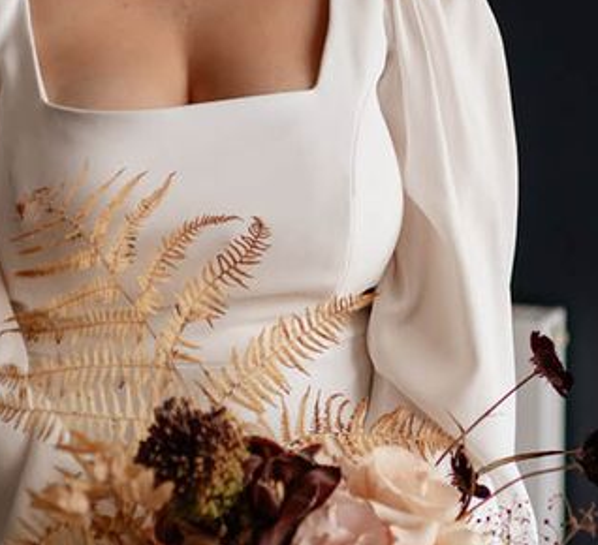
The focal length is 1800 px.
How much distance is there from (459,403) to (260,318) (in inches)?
7.0

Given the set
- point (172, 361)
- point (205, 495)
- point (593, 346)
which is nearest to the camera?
point (205, 495)

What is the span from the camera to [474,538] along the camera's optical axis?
1132 millimetres

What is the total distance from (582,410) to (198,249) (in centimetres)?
132

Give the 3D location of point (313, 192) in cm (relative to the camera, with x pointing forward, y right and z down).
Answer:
(141, 1, -6)

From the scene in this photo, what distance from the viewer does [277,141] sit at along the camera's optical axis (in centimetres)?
141

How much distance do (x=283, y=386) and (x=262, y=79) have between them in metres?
0.33

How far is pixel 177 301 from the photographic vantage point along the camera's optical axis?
1.27 metres

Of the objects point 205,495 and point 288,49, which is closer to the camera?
point 205,495

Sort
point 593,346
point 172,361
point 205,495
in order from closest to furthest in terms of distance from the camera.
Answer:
point 205,495 < point 172,361 < point 593,346

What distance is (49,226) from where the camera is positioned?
4.32 feet

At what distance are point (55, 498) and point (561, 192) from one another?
1.61m

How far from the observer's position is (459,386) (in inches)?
57.6

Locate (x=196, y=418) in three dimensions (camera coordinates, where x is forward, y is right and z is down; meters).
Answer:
(1.07, -0.06, 0.09)

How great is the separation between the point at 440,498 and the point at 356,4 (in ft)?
1.64

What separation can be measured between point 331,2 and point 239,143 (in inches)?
5.9

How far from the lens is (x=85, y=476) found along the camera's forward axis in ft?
3.81

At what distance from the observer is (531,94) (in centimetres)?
257

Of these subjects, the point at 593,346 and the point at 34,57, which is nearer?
the point at 34,57

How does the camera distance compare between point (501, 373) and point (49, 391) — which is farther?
point (501, 373)

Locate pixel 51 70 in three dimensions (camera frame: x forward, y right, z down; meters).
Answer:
(1.42, -0.19, -0.16)

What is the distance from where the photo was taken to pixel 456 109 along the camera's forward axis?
148 centimetres

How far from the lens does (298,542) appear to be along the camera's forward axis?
1.06m
